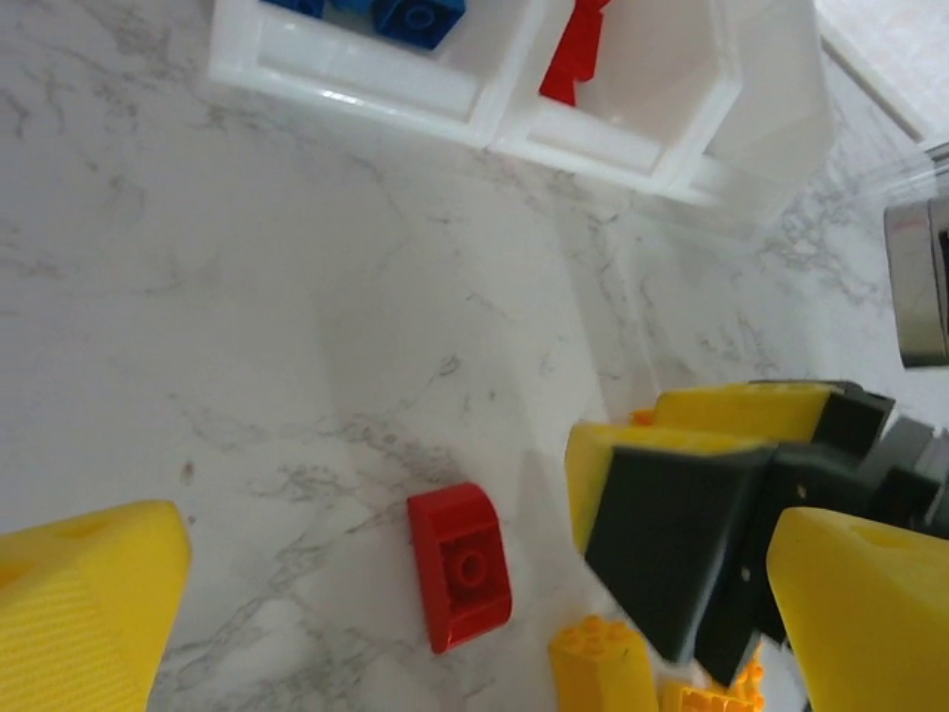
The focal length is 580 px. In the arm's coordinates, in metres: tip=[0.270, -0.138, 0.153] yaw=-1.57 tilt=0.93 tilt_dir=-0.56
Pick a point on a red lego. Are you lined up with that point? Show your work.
Red lego: at (455, 530)
Going straight down, the gripper lands at: (249, 505)
Gap right in the picture ~ 0.074 m
Gap up in the picture ~ -0.008 m
Picture right, in the arm's axes = (cos(yaw), sin(yaw)) = (cos(-1.57), sin(-1.57)) = (0.001, -1.000)
Picture up, in the arm's axes = (-sin(yaw), cos(yaw)) = (1.000, 0.001)
Move = gap right * picture right + gap up * picture up = 0.074 * (0.001, -1.000) + (-0.008) * (1.000, 0.001) = (-0.008, -0.074) m
New position = tip + move = (0.270, -0.138) + (-0.008, -0.074) = (0.262, -0.212) m
Length of the move = sqrt((-0.008)**2 + (-0.074)**2) = 0.074 m
Lined up (within 0.02 m)? 0.074 >= 0.02, so no
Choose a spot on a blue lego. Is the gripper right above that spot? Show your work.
Blue lego: at (420, 22)
Going straight down, the gripper lands at: (249, 505)
Gap right in the picture ~ 0.049 m
Gap up in the picture ~ 0.219 m
Picture right, in the arm's axes = (cos(yaw), sin(yaw)) = (cos(-1.57), sin(-1.57)) = (0.001, -1.000)
Picture up, in the arm's axes = (-sin(yaw), cos(yaw)) = (1.000, 0.001)
Move = gap right * picture right + gap up * picture up = 0.049 * (0.001, -1.000) + 0.219 * (1.000, 0.001) = (0.219, -0.049) m
New position = tip + move = (0.270, -0.138) + (0.219, -0.049) = (0.489, -0.187) m
Length of the move = sqrt(0.219**2 + (-0.049)**2) = 0.224 m
Lined up (within 0.02 m)? 0.224 >= 0.02, so no
